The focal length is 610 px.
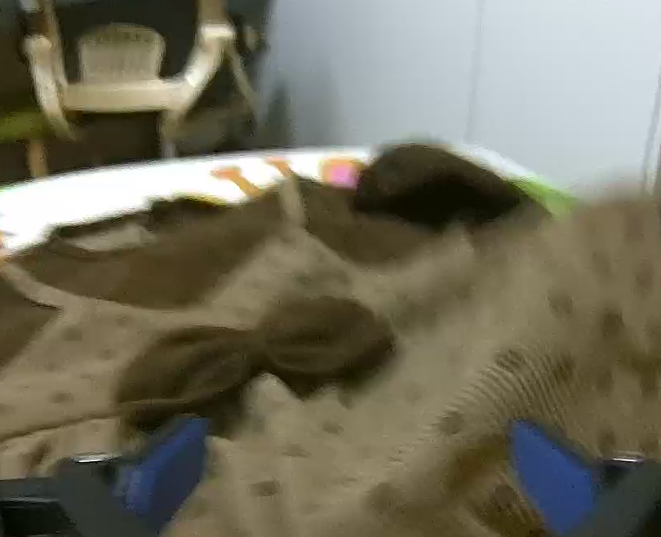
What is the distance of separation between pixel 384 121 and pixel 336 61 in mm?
232

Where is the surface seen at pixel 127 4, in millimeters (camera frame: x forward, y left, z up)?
(1211, 453, 585)

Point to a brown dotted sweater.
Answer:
(274, 326)

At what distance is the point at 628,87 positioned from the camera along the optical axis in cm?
76.1

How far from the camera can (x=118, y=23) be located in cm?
122.6

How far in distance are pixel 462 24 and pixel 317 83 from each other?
0.621m

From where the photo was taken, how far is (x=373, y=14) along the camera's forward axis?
1251 mm

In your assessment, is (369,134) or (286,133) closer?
(369,134)

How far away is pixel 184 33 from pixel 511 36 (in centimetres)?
68.2

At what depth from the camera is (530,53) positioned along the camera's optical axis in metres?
0.904

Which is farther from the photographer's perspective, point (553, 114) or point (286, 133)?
point (286, 133)

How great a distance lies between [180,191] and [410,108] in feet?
2.894

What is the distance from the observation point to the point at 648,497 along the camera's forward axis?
0.079m

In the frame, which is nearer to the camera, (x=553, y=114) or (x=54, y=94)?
(x=553, y=114)

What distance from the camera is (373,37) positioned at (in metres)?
1.280

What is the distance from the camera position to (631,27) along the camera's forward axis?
28.37 inches

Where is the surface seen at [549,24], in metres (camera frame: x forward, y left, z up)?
(0.846, -0.335, 0.380)

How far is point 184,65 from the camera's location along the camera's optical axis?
1.191 m
